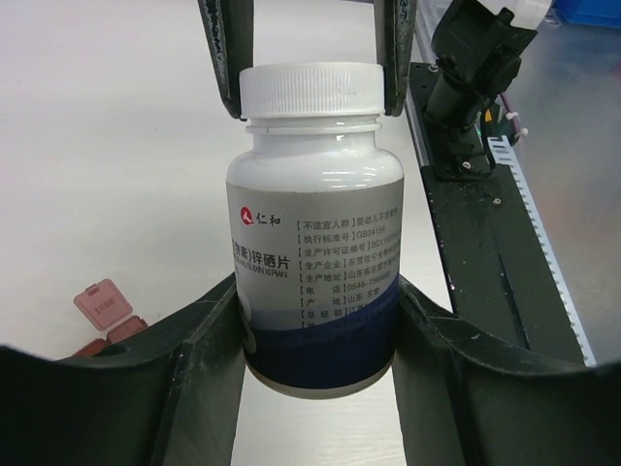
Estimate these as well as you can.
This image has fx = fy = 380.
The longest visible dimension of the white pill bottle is 8.8 centimeters.
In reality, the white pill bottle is 4.6 centimeters wide.
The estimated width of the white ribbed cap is 1.1 centimeters.
